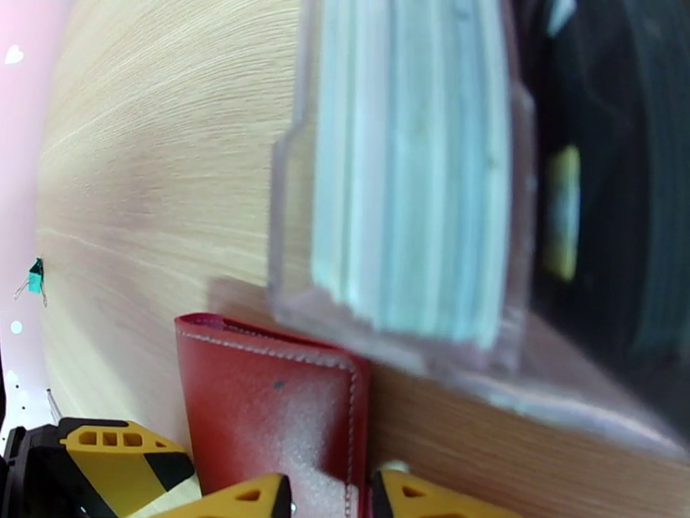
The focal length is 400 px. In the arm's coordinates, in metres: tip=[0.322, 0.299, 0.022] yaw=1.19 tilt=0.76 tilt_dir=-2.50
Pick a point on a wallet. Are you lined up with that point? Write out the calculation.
Wallet: pixel (278, 401)
Spot straight below the gripper: (348, 477)
Gap right in the image ≈ -0.022 m
Gap up in the image ≈ 0.017 m
Image right, in the arm's axes = (cos(yaw), sin(yaw)) = (cos(1.19), sin(1.19)) = (0.372, 0.928)
Image up, in the arm's axes = (-sin(yaw), cos(yaw)) = (-0.928, 0.372)
Move = gap right · image right + gap up · image up = -0.022 · (0.372, 0.928) + 0.017 · (-0.928, 0.372) = (-0.024, -0.014) m
Target = tip + move = (0.322, 0.299) + (-0.024, -0.014) = (0.298, 0.285) m
Distance to move = √((-0.024)² + (-0.014)²) = 0.028 m
Lined up (within 0.02 m)? 0.028 ≥ 0.02, so no
